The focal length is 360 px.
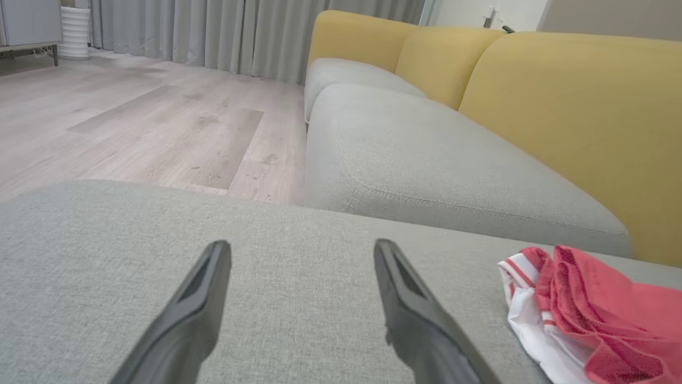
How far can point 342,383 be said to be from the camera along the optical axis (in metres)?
0.18

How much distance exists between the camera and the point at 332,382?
18.4 cm

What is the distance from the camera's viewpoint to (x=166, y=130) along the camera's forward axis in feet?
5.23

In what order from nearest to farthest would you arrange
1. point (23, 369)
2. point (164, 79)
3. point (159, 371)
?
point (159, 371) < point (23, 369) < point (164, 79)

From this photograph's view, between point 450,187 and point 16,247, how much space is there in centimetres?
57.7

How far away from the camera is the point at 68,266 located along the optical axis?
22.1cm

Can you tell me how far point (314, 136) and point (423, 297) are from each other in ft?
3.45

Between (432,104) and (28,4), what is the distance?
2.32 metres

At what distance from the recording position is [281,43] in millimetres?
3415

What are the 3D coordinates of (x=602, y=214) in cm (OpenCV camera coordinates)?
(47.3, 4.2, 69.6)

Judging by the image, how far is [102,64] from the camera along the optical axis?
2.61m

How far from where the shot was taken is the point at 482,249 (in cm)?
38.4

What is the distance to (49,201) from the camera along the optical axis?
304mm

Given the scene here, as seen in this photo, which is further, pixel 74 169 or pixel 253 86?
pixel 253 86

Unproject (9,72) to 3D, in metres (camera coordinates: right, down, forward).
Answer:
(-1.958, -0.727, 1.936)

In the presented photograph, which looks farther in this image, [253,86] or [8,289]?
[253,86]

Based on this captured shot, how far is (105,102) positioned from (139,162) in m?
0.83

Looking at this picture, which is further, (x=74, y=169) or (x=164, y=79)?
(x=164, y=79)

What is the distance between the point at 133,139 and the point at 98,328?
1452 mm

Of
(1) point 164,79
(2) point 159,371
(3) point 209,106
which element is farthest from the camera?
(1) point 164,79

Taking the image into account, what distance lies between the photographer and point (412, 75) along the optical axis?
2.27 meters

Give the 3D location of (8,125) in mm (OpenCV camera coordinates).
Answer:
(-1302, -271, 1270)

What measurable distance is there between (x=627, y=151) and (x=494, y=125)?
539mm
